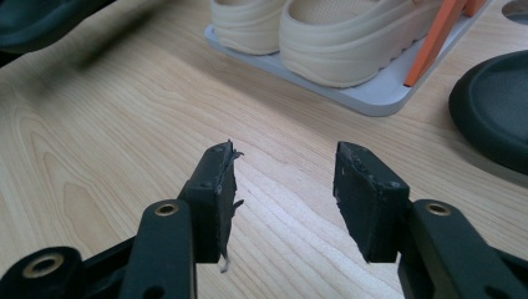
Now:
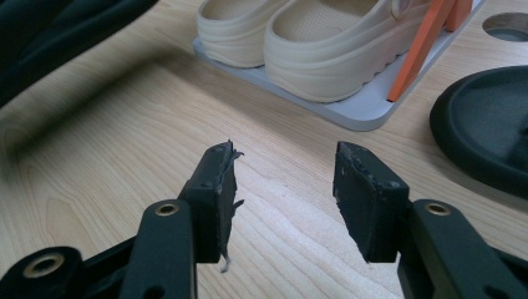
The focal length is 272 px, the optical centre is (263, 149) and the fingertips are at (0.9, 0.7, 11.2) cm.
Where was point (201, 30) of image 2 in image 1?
[214, 16]
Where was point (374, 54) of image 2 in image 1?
[391, 38]
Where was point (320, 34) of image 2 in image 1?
[336, 18]
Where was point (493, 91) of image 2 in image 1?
[515, 75]
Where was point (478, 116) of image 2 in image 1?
[500, 100]
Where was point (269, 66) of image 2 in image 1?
[284, 51]
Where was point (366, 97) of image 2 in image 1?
[383, 82]
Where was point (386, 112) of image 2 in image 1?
[403, 97]
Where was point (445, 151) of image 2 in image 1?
[465, 135]
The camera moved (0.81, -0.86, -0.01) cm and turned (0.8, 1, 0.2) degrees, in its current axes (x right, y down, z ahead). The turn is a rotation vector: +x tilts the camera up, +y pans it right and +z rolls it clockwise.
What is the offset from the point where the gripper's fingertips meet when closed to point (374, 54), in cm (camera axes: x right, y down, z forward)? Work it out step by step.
Same point in image 1: (391, 38)
Lens distortion: small
Corrected for the turn = (391, 38) rotated by (-0.8, -1, -0.2) degrees = (384, 43)
Shift in y = 43 - 54 = -11 px
Pixels from centre = 43 - 149 = -106 px
Depth = (focal length * move down - pixels from centre * move ahead) / shift = (272 * (-0.86) - (-106) * (-0.01)) / (-11) = (-233.92 - 1.06) / (-11) = -234.98 / (-11) = 21.4 cm
Right of the camera = (x - centre x) * depth / focal length = (374 - 263) * 21.4 / 272 = 8.7 cm
Down from the camera = (y - centre y) * depth / focal length = (54 - 149) * 21.4 / 272 = -7.5 cm
Offset = (right, down, depth) - fingertips = (8.7, -7.5, 21.4) - (0.9, 0.7, 11.2) = (7.8, -8.2, 10.2) cm
Between the fingers? no
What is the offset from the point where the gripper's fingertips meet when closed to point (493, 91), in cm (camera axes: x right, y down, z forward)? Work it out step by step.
Same point in image 1: (515, 75)
Lens distortion: small
Corrected for the turn = (515, 75) rotated by (-0.8, -1, -0.2) degrees = (505, 79)
Shift in x = 505 - 493 = 12 px
Pixels from centre = 505 - 263 = 242 px
Depth = (focal length * move right - pixels from centre * move ahead) / shift = (272 * 0.81 - 242 * (-0.01)) / 12 = (220.32 - (-2.42)) / 12 = 222.74 / 12 = 18.6 cm
Right of the camera ~ 16.0 cm
Down from the camera ~ -4.0 cm
Offset = (right, down, depth) - fingertips = (16.0, -4.0, 18.6) - (0.9, 0.7, 11.2) = (15.1, -4.7, 7.4) cm
Between the fingers? no
